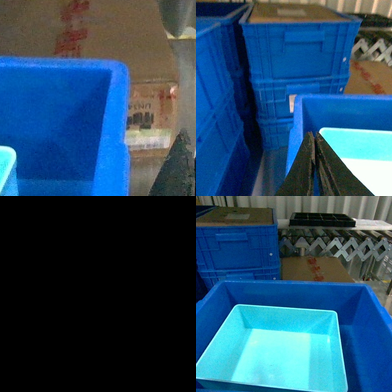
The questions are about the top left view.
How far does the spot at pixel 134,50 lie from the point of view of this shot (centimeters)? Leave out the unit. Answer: 74.1
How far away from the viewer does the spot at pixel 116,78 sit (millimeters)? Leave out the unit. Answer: 387
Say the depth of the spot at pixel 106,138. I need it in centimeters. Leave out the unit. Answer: 32.6
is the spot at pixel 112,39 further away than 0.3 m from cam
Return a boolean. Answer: True
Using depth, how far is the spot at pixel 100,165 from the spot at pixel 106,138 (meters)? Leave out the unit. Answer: 0.028
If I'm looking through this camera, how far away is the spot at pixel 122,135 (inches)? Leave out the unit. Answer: 13.1
